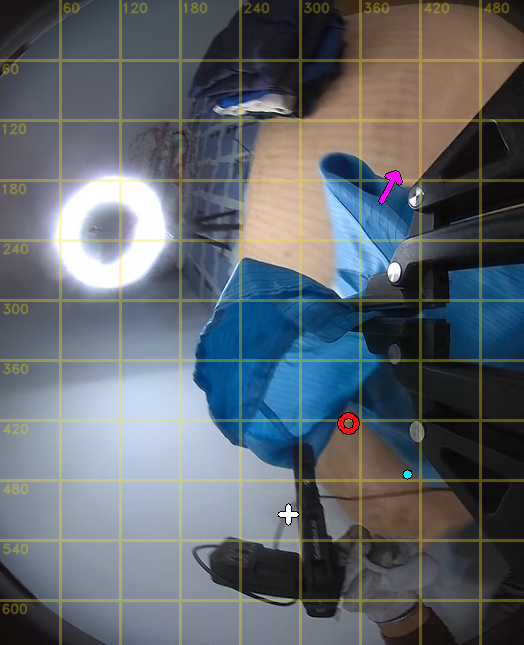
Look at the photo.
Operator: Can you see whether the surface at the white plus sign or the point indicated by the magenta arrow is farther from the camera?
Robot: The surface at the white plus sign is the farther one.
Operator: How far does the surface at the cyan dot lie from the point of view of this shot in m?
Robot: Close to 0.286 m.
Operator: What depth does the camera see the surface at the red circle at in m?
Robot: 0.383 m.
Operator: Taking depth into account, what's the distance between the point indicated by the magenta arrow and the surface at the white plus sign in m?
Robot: Looks like 0.702 m.
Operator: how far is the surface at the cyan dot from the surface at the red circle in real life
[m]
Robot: ~0.139 m
